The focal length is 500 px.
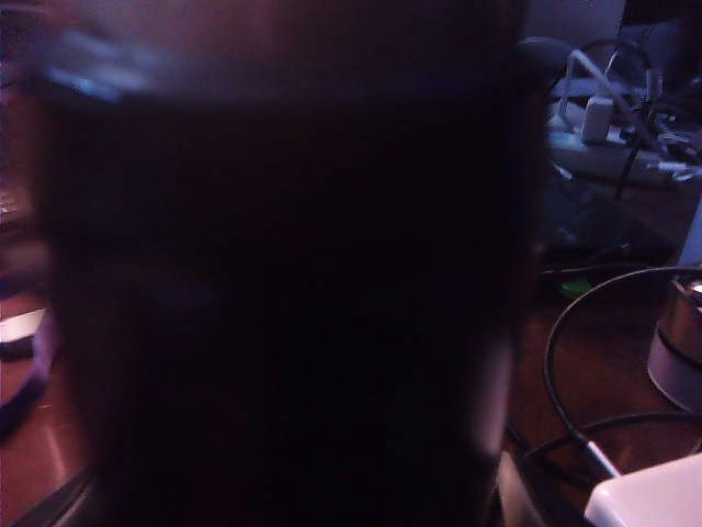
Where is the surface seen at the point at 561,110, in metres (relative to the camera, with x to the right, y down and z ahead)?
(0.255, -0.190, 0.628)

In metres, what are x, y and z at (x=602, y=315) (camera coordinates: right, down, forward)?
(0.159, 0.035, 0.325)

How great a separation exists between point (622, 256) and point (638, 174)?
0.24 metres

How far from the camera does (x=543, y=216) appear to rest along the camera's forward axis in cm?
39.4

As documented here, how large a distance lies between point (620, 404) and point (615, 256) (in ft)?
0.40

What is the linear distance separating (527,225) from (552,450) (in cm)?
19.3

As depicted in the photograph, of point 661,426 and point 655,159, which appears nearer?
point 661,426

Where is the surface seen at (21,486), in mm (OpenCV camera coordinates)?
(-143, 96, 211)

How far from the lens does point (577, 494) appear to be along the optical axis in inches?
8.22

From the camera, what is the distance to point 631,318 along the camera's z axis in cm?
32.3

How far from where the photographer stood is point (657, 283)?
1.181 feet

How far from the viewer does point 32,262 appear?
34.5 centimetres

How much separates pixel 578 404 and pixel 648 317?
10.9cm

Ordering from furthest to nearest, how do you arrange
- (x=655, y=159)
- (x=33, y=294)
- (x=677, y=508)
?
1. (x=655, y=159)
2. (x=33, y=294)
3. (x=677, y=508)

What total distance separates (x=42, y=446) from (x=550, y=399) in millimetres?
241

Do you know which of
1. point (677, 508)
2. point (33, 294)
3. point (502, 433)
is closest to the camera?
point (677, 508)

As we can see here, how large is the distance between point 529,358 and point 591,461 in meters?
0.08

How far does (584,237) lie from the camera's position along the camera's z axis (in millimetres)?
357

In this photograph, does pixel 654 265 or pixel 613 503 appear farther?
pixel 654 265

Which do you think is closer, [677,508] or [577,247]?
[677,508]

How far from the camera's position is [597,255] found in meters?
0.34

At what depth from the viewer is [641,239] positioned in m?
0.36

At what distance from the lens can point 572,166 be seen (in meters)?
0.55
